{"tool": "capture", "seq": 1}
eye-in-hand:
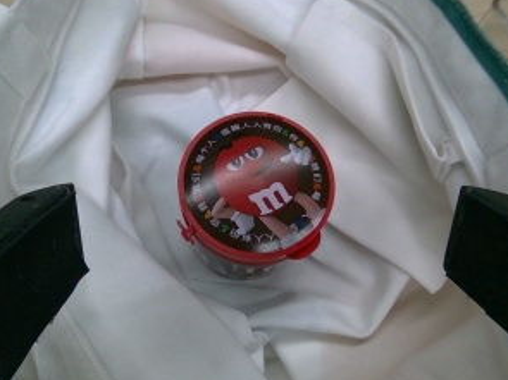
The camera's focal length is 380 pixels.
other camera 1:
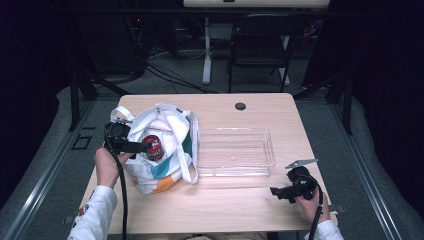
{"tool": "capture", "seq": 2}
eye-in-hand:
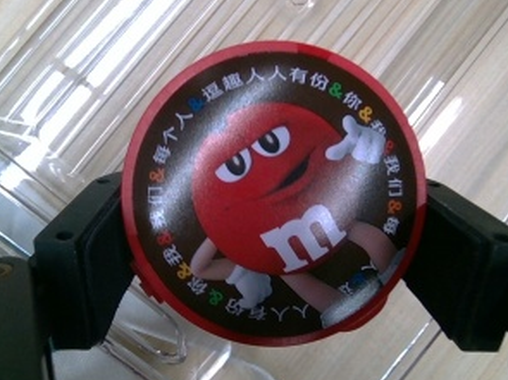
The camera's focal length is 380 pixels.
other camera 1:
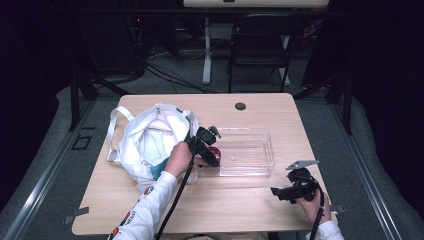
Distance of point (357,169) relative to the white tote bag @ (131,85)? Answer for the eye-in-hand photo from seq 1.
About 6.1 inches

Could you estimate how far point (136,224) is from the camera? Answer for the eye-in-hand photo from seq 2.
About 3.2 inches

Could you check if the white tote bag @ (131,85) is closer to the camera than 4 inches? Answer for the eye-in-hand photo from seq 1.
No

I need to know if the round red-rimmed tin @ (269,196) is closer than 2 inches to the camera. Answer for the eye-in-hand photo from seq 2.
No

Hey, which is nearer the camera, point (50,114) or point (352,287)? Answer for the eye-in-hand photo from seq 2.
Point (352,287)

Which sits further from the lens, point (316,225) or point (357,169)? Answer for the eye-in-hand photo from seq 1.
Point (357,169)

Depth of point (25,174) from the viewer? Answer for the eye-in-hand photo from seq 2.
About 5.7 inches

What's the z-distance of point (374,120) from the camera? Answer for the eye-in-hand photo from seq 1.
About 8.8 inches

